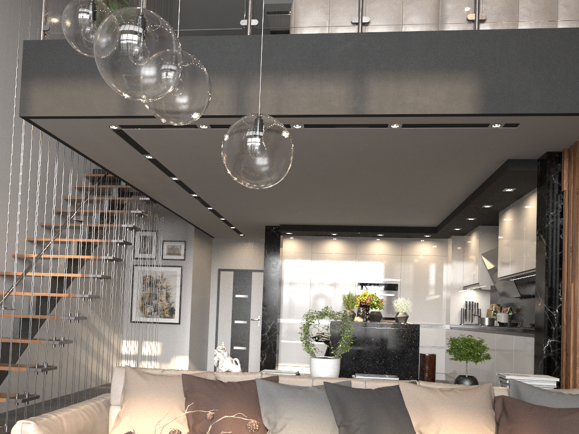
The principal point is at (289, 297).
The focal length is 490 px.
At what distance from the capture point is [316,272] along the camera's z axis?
27.1 feet

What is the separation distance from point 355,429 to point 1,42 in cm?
552

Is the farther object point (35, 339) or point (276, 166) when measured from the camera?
point (35, 339)

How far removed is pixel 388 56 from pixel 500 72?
78 cm

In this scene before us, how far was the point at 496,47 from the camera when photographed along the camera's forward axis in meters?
3.46

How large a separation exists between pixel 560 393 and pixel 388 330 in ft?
7.67

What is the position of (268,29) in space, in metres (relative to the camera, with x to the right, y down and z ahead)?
(-0.34, -4.47, 8.26)

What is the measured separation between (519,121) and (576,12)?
32.8 inches

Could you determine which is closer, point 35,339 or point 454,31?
point 454,31

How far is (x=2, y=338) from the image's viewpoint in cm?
458

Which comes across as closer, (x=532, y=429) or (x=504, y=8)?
(x=532, y=429)

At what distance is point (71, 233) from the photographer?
676 cm

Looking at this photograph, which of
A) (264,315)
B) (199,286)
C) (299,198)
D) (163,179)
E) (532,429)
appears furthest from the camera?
(199,286)

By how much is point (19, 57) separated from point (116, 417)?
4.78 meters

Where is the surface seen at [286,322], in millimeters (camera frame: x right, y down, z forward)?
(-43, 426, 8286)

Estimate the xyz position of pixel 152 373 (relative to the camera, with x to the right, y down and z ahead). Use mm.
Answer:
(-880, 490, 3176)

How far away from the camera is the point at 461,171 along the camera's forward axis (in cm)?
479

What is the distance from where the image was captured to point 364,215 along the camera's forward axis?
6959 millimetres

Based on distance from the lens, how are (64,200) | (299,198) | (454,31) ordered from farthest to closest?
1. (64,200)
2. (299,198)
3. (454,31)

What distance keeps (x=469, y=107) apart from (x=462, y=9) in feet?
2.50

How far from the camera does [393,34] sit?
11.6ft

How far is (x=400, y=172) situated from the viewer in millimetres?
4901

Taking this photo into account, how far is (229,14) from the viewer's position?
3.75m
